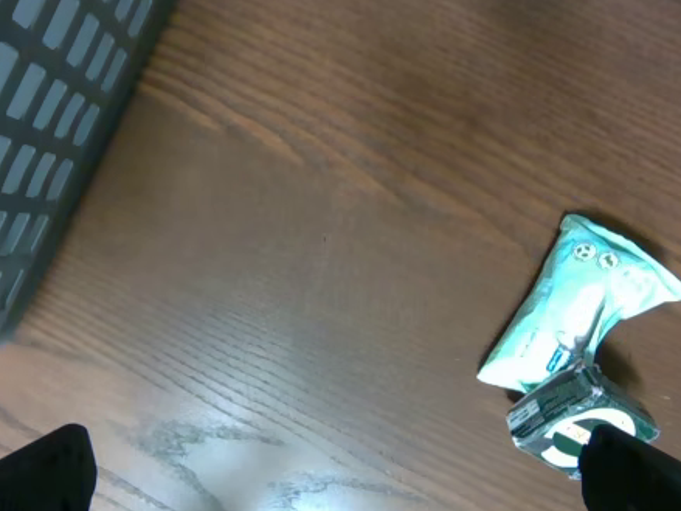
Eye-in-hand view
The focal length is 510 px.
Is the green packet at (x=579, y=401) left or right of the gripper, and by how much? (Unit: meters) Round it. About 0.14 m to the right.
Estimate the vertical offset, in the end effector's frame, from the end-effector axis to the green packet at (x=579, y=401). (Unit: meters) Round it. Go 0.12 m down.
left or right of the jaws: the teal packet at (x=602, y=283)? Right.
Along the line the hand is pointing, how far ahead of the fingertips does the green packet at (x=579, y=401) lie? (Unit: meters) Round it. About 0.16 m.
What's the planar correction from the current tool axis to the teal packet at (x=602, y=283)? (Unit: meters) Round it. It's 0.17 m to the right and 0.07 m down.
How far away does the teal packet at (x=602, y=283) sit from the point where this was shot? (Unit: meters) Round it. I'd say 0.31 m.
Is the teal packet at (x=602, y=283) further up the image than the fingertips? Yes.
